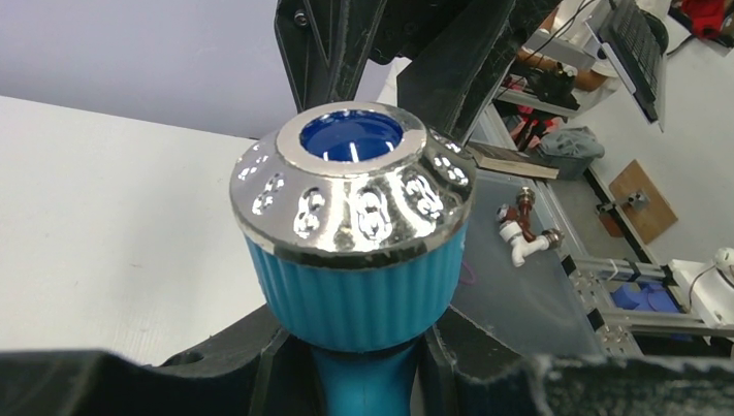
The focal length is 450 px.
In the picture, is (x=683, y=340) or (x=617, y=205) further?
(x=617, y=205)

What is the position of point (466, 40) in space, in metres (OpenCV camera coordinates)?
(0.042, -0.070, 0.188)

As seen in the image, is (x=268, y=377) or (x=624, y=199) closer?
(x=268, y=377)

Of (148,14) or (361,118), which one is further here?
(148,14)

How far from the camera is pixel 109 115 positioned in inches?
30.12

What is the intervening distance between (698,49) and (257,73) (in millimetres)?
2447

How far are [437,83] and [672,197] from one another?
260.3 centimetres

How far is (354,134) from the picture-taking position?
3.15 inches

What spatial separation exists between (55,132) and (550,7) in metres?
0.76

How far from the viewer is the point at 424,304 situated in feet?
0.25

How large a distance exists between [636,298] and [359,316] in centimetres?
92.7

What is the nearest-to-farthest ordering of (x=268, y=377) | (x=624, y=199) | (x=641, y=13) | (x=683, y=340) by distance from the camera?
(x=268, y=377), (x=641, y=13), (x=683, y=340), (x=624, y=199)

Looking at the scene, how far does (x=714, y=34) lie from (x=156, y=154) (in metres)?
2.63

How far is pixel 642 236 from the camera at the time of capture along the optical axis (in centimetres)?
240.8

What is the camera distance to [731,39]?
6.909 ft

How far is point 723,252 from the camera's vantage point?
857mm

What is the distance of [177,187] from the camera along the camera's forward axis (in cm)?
69.2

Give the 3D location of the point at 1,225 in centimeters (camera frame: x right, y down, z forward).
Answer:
(-45.3, 2.2, 56.7)

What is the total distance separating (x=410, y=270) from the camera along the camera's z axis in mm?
69

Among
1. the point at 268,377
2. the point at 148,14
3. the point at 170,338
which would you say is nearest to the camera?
the point at 268,377

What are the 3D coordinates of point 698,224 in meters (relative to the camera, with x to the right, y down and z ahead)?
(1.651, 0.082, 2.146)

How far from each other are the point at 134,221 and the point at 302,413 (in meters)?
0.62

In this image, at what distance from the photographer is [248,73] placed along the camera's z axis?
78.0 cm
